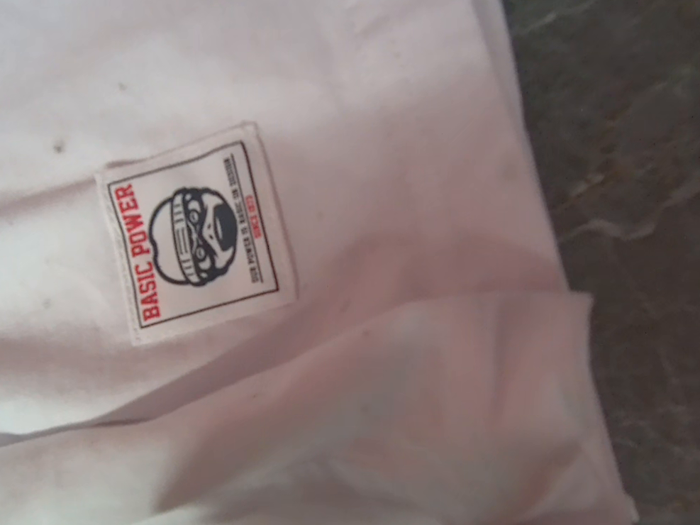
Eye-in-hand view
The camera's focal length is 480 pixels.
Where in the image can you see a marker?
Not in frame.
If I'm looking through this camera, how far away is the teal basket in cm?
No teal basket in view.
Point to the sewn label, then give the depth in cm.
(x=197, y=232), 10.8 cm
